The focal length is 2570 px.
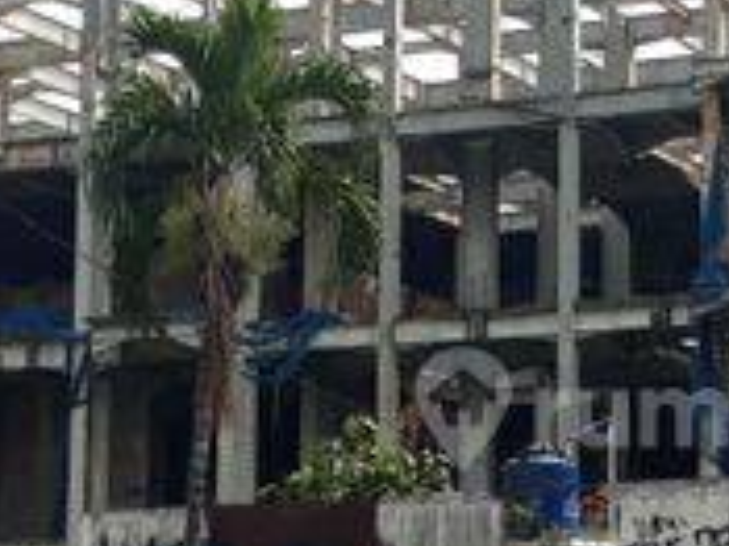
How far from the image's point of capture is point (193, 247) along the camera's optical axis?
22365 mm

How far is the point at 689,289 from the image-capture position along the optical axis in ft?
121

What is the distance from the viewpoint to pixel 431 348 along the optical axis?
36989 mm

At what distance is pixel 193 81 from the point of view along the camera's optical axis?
73.5 feet

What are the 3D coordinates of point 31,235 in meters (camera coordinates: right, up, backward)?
(-5.52, 0.61, -44.47)

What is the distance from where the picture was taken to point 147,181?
25807mm

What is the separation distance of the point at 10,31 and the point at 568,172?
1186 centimetres

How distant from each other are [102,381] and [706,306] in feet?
38.4

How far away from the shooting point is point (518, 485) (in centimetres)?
2291

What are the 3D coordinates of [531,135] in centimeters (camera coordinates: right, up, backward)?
(239, 197, -3705)

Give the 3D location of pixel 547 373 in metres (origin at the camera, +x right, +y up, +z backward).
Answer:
(2.67, -1.46, -37.68)

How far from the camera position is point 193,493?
73.2 feet

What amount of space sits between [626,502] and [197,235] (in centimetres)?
458

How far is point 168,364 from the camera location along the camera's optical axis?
40193mm

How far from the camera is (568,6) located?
117ft
